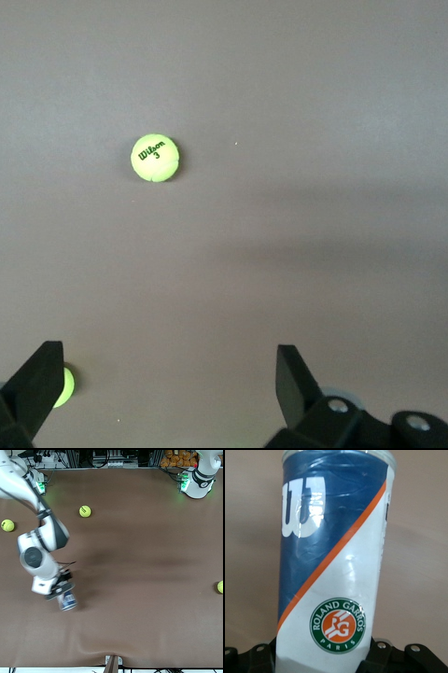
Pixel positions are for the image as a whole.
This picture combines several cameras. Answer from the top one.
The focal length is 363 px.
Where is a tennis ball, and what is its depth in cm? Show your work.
Position in the image: (153, 157)
Opposite edges: (130, 157), (179, 157)
Size in the image = 179 - 130 = 49 px
Actual size: about 7.0 cm
Depth = focal length * actual size / size in the image = 363 * 7.0 / 49 = 51.9 cm
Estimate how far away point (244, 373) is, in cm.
62.7
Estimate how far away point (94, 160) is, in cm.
56.2
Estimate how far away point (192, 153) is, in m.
0.556
